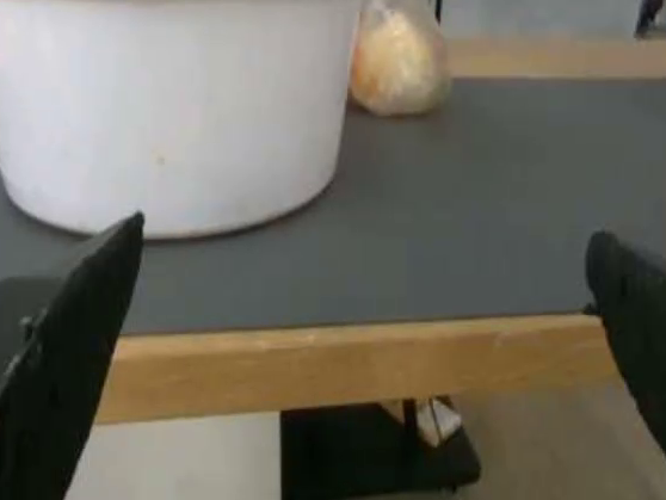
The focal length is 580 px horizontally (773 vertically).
[request] Please compute the straight-line distance between the point at 170,247 and the point at 522,272. Give it in cm.
[reply] 17.4 cm
[request] From the camera, how far is the point at 554,173 in cm?
[reply] 39.3 cm
[request] If you stretched a string from the point at 569,23 straight to the point at 47,195, how long would it be in cm?
[reply] 347.1 cm
[request] what is distance of the point at 289,283 to the camera
Give it in cm.
[reply] 26.9 cm
[request] Is the point at 569,23 more remote from the camera than the point at 554,270?
[reply] Yes
[request] What's the depth to the point at 522,272 in cm?
[reply] 28.4 cm
